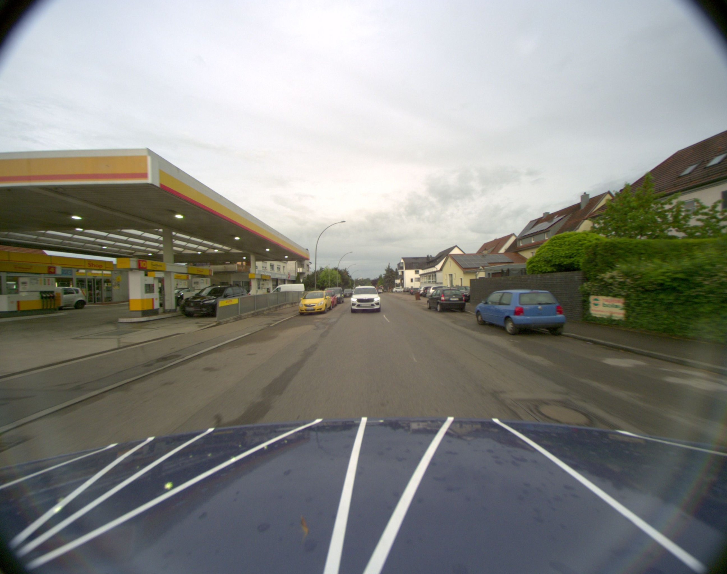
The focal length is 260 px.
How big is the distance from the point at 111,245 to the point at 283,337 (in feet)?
68.7

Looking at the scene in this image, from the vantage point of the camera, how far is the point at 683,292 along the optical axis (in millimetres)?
6345

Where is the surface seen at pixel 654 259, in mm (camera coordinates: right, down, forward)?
(9484, -986, 8369)

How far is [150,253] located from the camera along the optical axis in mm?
23813

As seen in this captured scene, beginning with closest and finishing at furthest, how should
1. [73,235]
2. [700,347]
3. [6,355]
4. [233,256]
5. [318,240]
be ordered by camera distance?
[700,347]
[6,355]
[73,235]
[233,256]
[318,240]

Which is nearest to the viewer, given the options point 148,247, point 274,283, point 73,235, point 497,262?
point 73,235

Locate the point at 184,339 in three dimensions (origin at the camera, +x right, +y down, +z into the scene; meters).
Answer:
(-6.39, 1.75, 9.07)

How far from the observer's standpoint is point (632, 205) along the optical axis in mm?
14665

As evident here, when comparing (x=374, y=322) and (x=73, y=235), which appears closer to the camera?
(x=374, y=322)

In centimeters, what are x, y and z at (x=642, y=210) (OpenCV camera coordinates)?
(1599, -455, 1471)

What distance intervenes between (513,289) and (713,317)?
26.5 ft

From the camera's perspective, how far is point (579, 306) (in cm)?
963

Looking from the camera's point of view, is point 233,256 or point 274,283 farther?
point 274,283

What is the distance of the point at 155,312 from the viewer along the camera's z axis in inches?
504

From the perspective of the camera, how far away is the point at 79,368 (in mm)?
5873

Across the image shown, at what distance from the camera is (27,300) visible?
13090 millimetres

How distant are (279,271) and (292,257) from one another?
66.3 feet

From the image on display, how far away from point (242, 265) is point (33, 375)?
3031 cm

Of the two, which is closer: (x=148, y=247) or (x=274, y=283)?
(x=148, y=247)

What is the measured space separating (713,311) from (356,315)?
12.7 metres

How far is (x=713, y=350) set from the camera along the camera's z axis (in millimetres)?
5882

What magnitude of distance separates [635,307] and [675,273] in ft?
4.15

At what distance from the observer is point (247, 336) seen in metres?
9.70
